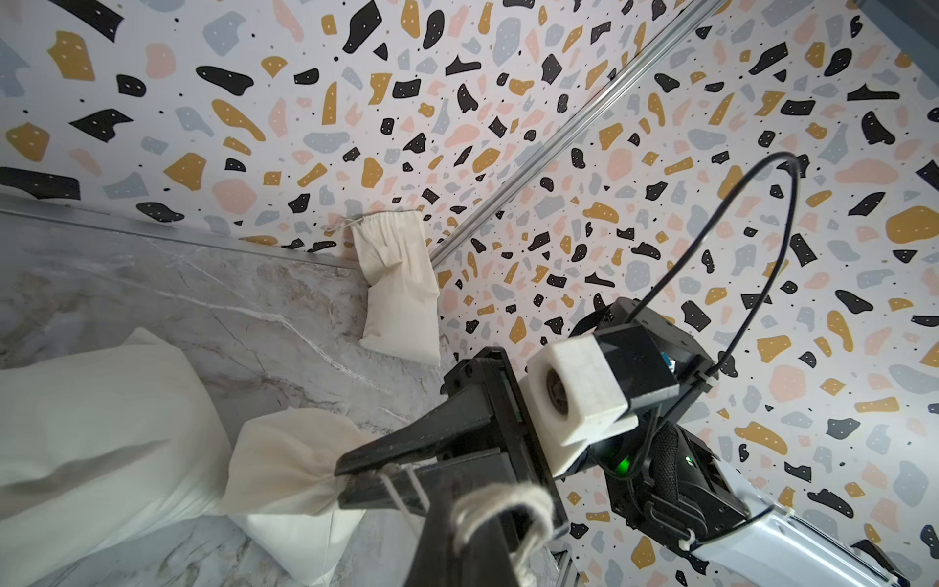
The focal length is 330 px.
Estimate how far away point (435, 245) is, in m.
0.88
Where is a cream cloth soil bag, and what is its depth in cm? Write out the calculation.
Position in the image: (402, 333)
Edge pixels: (392, 212), (402, 357)
Size in pixels = sqrt((402 - 392)^2 + (357 - 212)^2) = 145 px
Actual size ≈ 27.6 cm
Distance from the camera = focal length * actual size / size in pixels = 330 * 27.6 / 145 = 62.8 cm
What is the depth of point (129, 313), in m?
0.35
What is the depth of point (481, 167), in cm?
71.1
